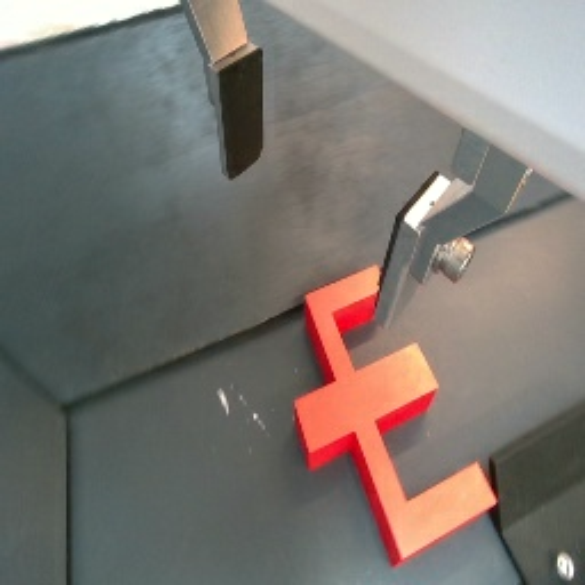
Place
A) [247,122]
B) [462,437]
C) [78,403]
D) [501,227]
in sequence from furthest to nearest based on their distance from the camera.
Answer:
[501,227] > [78,403] > [462,437] > [247,122]

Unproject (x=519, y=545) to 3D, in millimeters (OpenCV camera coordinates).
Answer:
(150, 120, 227)

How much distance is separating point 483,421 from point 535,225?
0.612ft

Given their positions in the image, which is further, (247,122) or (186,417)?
(186,417)

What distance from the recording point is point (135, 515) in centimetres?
25.1

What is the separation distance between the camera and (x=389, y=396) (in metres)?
0.252

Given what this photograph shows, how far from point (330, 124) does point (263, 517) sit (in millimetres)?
241

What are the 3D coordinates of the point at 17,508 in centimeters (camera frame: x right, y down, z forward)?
(-17.2, 10.3, 22.7)

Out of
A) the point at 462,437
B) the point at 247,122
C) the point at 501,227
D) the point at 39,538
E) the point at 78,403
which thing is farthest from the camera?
the point at 501,227

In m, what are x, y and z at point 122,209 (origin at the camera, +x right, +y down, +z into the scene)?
(-0.128, -0.051, 0.279)

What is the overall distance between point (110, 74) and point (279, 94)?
0.131 metres

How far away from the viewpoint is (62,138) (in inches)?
10.41

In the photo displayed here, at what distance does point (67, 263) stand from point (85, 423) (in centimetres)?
9.6

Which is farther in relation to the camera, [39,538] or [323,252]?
[323,252]

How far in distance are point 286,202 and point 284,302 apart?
65mm

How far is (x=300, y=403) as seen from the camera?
0.831ft

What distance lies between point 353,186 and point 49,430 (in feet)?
0.935

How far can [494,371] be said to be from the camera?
0.952ft

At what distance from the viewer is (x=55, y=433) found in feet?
0.881

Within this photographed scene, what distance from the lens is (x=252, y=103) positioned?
0.157 metres

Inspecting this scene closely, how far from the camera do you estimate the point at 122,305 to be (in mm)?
286

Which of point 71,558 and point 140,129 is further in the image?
point 140,129

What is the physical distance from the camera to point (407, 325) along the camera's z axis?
0.313 meters
